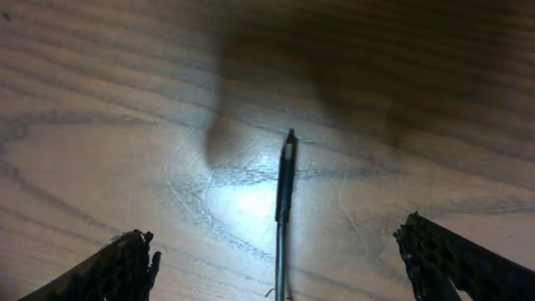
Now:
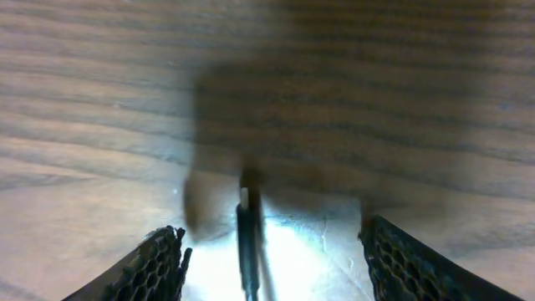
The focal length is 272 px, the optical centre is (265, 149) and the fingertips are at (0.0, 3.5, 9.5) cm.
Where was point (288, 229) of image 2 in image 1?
[313, 181]
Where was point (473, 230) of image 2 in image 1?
[450, 197]
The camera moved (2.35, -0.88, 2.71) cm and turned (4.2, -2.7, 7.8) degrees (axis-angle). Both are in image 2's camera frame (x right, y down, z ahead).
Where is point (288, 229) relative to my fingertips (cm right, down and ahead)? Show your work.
In image 1: (313, 181)
Lens distortion: small
Corrected for the turn = (313, 181) rotated by (-4.2, 2.7, -7.8) degrees = (332, 194)
Parallax in x = 332 - 288 = 44 px
Pixels from centre = 332 - 265 = 67 px
Depth = (focal length × move right - pixels from centre × move ahead) / parallax = (272 × 2.35 - 67 × 2.71) / 44 = (639.2 - 181.57) / 44 = 457.63 / 44 = 10.4 cm
Right of the camera = (x - centre x) × depth / focal length = (288 - 265) × 10.4 / 272 = 0.9 cm
Down from the camera = (y - centre y) × depth / focal length = (229 - 149) × 10.4 / 272 = 3.1 cm
Offset = (right, down, depth) - fingertips = (0.9, 3.1, 10.4) - (0.0, 3.5, 9.5) = (0.9, -0.4, 0.9) cm
Is that point where the fingertips would close? maybe
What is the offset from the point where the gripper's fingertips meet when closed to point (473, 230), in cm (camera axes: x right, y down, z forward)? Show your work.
In image 1: (450, 197)
Lens distortion: small
Corrected for the turn = (450, 197) rotated by (-4.2, 2.7, -7.8) degrees = (478, 192)
Parallax in y = 192 - 230 = -38 px
Pixels from centre = 192 - 149 = 43 px
Depth = (focal length × move down - pixels from centre × move ahead) / parallax = (272 × (-0.88) - 43 × 2.71) / (-38) = (-239.36 - 116.53) / (-38) = -355.89 / (-38) = 9.4 cm
Right of the camera = (x - centre x) × depth / focal length = (473 - 265) × 9.4 / 272 = 7.2 cm
Down from the camera = (y - centre y) × depth / focal length = (230 - 149) × 9.4 / 272 = 2.8 cm
Offset = (right, down, depth) - fingertips = (7.2, 2.8, 9.4) - (0.0, 3.5, 9.5) = (7.2, -0.7, -0.1) cm
Is that point where the fingertips would close? no
